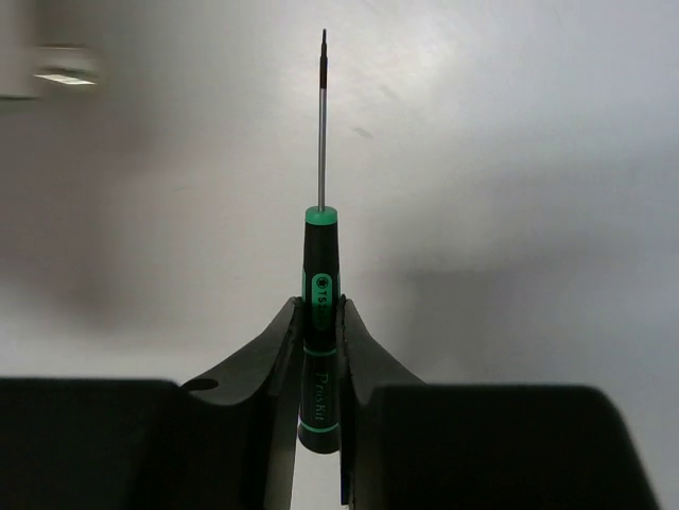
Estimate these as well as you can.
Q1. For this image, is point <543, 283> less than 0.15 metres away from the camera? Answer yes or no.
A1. no

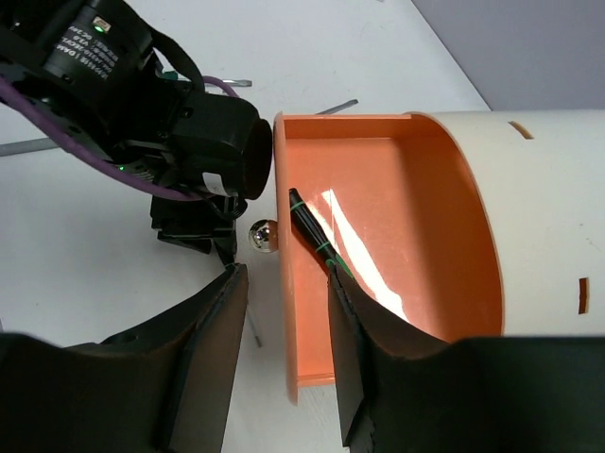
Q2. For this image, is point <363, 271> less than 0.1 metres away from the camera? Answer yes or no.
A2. no

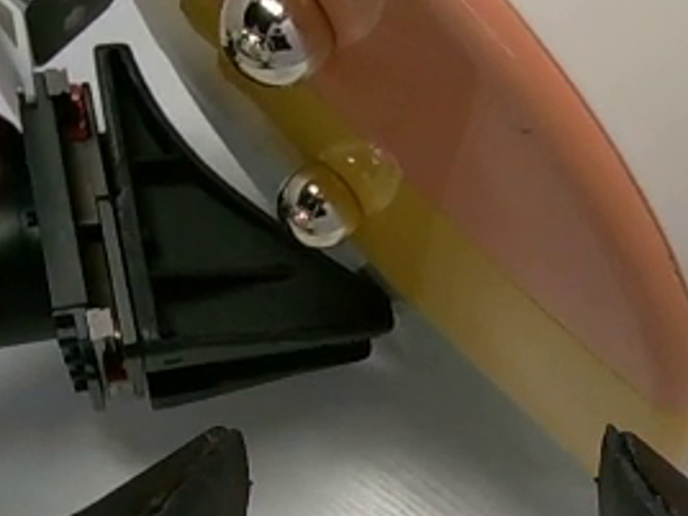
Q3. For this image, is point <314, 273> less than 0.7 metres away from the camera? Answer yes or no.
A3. yes

